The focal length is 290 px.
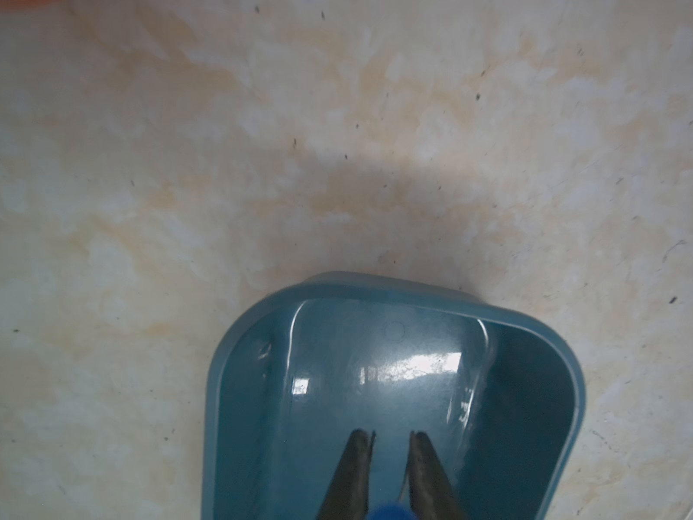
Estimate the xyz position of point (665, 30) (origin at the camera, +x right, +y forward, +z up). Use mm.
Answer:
(164, 136, 111)

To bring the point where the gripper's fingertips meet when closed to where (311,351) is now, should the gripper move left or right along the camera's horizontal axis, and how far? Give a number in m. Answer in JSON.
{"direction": "left", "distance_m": 0.031}

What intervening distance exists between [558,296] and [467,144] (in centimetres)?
10.5

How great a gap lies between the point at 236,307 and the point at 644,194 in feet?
0.804

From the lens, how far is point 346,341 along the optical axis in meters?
0.173

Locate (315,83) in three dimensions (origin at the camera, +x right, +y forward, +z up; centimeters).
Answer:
(-1.4, 14.7, 7.9)

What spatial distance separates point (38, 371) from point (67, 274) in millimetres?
60

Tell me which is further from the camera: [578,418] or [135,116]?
[135,116]

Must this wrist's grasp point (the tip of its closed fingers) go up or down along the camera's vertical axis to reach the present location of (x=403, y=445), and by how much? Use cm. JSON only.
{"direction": "down", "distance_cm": 6.1}

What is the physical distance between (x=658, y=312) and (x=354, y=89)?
0.231 meters

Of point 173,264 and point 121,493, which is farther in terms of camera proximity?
point 121,493

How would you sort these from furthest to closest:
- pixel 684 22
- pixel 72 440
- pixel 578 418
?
pixel 72 440 > pixel 684 22 > pixel 578 418

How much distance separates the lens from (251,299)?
0.559 ft

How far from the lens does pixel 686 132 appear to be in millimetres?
145

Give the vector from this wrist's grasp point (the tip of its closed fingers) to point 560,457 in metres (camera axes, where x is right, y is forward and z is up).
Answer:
(0.085, 0.024, -0.028)

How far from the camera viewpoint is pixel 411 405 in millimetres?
181

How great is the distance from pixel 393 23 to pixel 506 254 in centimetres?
12.6

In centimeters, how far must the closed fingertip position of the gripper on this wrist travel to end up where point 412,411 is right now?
10.3

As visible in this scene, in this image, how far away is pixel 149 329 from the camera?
0.176m

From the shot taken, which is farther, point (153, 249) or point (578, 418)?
point (153, 249)

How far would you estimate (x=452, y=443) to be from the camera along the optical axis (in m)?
0.186

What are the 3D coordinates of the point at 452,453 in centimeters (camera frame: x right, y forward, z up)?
(7.4, 18.8, -12.6)

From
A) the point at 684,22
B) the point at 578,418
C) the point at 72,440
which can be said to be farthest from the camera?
the point at 72,440

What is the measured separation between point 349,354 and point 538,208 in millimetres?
136

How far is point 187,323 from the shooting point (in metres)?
0.175

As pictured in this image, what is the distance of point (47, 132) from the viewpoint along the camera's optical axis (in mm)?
155

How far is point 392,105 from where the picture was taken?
14.8 centimetres
